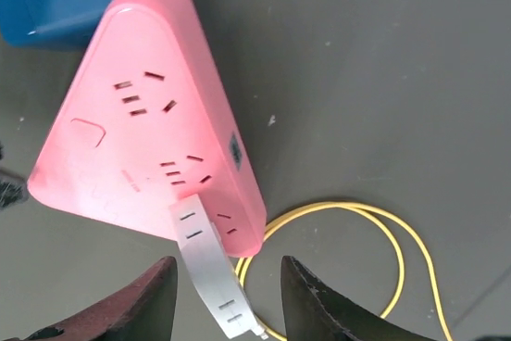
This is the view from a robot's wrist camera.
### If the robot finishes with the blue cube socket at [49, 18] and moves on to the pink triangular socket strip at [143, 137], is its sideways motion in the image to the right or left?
right

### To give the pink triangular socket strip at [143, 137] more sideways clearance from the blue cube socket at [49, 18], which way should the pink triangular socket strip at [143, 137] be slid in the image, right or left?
right

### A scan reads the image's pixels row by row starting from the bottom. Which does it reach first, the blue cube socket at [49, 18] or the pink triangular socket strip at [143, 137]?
the pink triangular socket strip

